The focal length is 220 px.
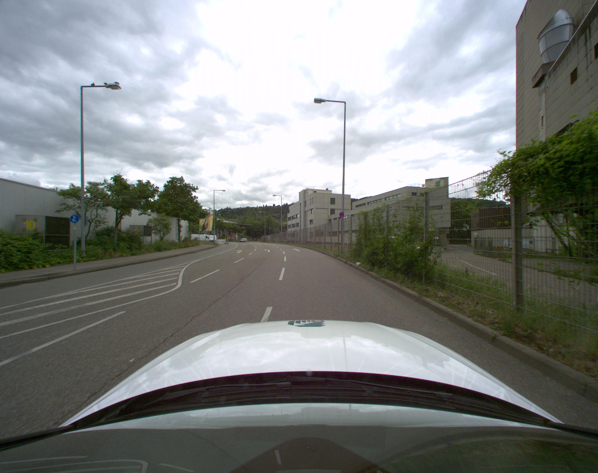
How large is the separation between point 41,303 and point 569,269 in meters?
10.1

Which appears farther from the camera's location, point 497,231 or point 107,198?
point 107,198

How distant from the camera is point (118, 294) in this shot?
6.25 metres

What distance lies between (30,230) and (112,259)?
4.39m

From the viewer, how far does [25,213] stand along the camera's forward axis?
13411 mm

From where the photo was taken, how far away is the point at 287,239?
4829cm

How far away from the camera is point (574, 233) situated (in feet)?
10.2

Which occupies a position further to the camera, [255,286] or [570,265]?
[255,286]

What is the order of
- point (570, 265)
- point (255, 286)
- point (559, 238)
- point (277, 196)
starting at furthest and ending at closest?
point (277, 196) > point (255, 286) > point (559, 238) > point (570, 265)

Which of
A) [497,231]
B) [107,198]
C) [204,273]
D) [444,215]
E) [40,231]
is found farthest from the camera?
[107,198]

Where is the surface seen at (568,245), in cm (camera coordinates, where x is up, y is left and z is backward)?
(-13, -321, -271)

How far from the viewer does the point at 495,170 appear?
3.51 meters

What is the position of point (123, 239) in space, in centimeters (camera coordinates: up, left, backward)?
(-35, 1544, -1919)

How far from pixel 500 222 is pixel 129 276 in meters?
12.4

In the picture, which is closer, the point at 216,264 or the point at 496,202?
the point at 496,202

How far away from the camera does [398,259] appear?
699 centimetres

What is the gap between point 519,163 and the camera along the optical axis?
9.78ft

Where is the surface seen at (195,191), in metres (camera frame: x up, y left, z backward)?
(6.62, 16.61, -34.44)

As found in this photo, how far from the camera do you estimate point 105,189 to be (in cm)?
1604

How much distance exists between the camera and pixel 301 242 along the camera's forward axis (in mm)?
34971

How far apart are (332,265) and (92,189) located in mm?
17563

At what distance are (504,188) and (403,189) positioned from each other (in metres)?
48.7

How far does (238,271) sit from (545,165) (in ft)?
32.3
